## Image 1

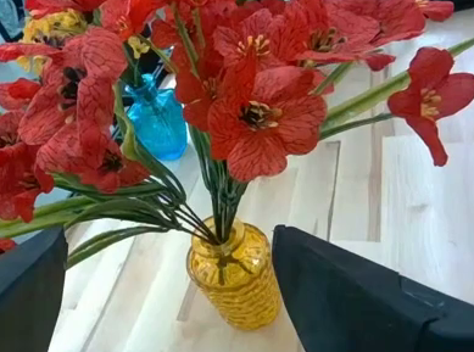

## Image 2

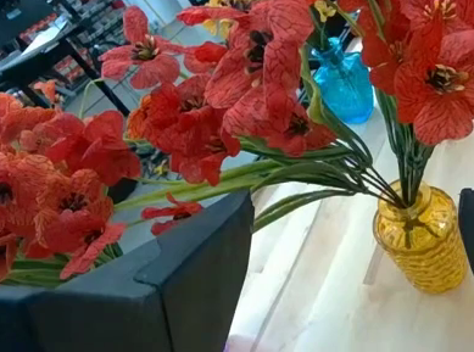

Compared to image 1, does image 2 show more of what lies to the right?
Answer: no
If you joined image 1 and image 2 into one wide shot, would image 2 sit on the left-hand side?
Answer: yes
